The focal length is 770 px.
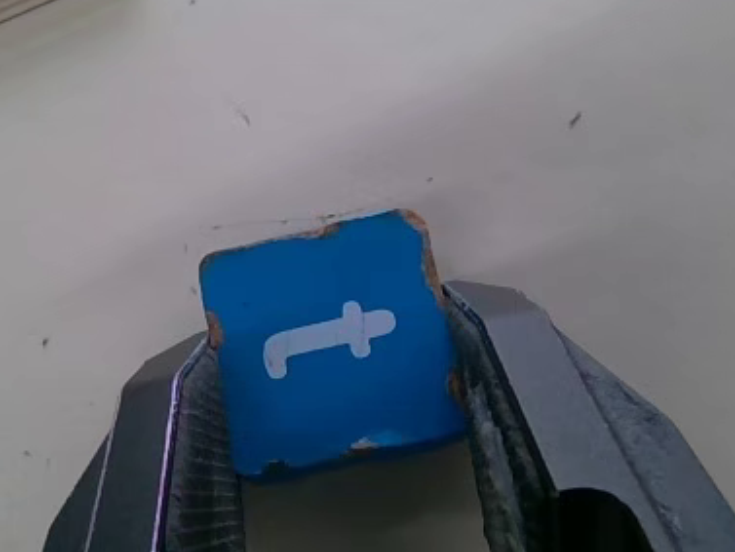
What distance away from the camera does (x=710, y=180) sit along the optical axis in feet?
0.40

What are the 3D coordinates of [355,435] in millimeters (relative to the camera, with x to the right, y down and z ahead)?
(-2, 20, 97)

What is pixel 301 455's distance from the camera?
96mm

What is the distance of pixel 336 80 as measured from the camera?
0.12 m

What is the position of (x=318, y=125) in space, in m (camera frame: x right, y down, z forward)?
(-0.008, -0.024, 0.122)

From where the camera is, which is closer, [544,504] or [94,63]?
[544,504]

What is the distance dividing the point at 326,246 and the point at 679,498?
0.189ft

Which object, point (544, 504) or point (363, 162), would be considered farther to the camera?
point (363, 162)

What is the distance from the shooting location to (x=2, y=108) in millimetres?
123

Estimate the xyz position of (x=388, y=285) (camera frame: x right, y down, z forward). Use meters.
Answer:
(0.003, 0.001, 0.099)

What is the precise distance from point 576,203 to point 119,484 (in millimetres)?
79

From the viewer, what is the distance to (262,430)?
3.63 inches

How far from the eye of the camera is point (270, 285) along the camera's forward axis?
0.10 m

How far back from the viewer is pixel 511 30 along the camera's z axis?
0.13m

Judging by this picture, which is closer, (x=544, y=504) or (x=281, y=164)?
(x=544, y=504)

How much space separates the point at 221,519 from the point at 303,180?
0.06m

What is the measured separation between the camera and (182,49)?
0.13 m

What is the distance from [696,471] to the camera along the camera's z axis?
66mm

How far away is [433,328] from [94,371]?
51 mm

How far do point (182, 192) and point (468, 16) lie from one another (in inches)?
2.12

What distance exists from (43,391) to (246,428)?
37mm
